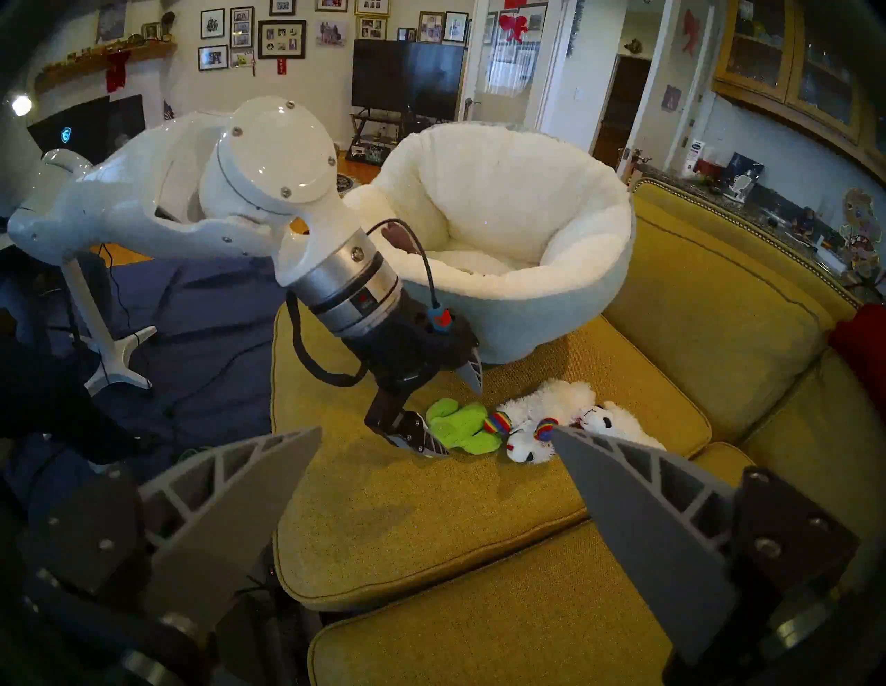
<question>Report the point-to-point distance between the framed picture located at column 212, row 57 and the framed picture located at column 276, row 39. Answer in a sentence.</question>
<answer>That's roughly 0.808 metres.</answer>
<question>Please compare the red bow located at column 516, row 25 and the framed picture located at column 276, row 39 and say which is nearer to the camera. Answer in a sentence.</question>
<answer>The red bow is closer to the camera.</answer>
